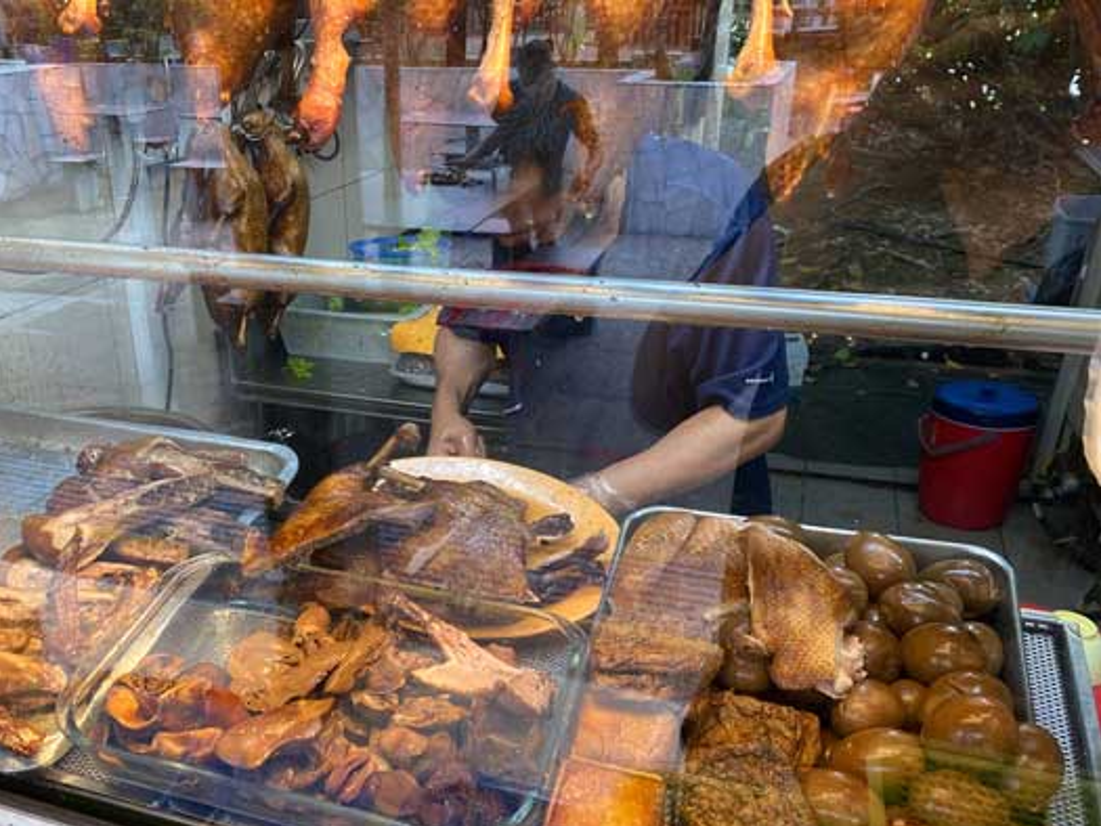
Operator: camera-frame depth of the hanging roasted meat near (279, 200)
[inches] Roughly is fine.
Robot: 62in.
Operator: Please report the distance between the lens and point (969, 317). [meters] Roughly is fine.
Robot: 0.99m.
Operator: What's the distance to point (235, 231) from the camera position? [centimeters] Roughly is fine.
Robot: 153cm.
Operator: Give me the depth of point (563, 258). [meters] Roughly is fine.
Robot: 1.62m.
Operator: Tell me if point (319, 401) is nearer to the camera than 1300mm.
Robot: No.
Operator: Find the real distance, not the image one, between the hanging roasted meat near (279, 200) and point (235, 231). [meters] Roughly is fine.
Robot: 0.07m.
